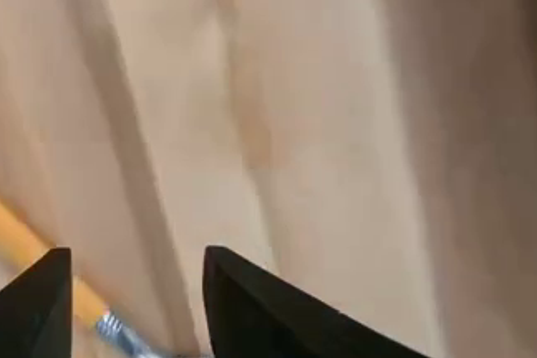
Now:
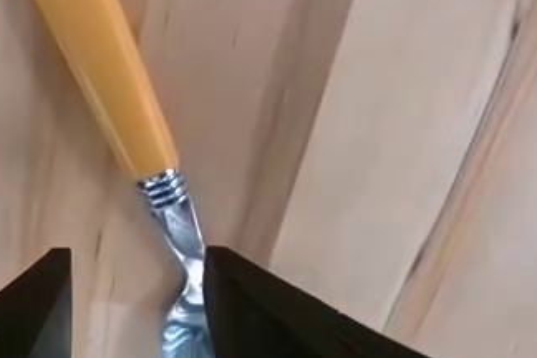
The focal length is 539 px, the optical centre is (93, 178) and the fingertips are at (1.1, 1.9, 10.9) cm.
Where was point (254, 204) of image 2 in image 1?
[171, 317]
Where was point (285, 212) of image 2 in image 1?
[192, 315]
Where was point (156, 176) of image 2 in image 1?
[102, 318]
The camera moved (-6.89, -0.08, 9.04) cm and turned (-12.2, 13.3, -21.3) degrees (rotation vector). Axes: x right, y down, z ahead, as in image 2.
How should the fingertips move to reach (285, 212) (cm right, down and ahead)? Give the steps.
In image 1: (192, 315)
Lens distortion: small
With the camera's turn undone = (192, 315) rotated by (12.2, -13.3, 21.3) degrees = (34, 202)
Disparity in x = 34 - 285 = -251 px
Pixels from centre = 34 - 93 = -59 px
Depth = (focal length * move right - pixels from centre * move ahead) / disparity = (539 * (-6.89) - (-59) * 9.04) / (-251) = (-3713.71 - (-533.36)) / (-251) = -3180.35 / (-251) = 12.7 cm
Right of the camera = (x - centre x) * depth / focal length = (285 - 93) * 12.7 / 539 = 4.5 cm
Down from the camera = (y - centre y) * depth / focal length = (212 - 178) * 12.7 / 539 = 0.8 cm
From the fingertips = (right, down, depth) - fingertips = (4.5, 0.8, 12.7) - (1.1, 1.9, 10.9) = (3.4, -1.1, 1.8) cm
If I closed now, would that point be between the fingertips? no
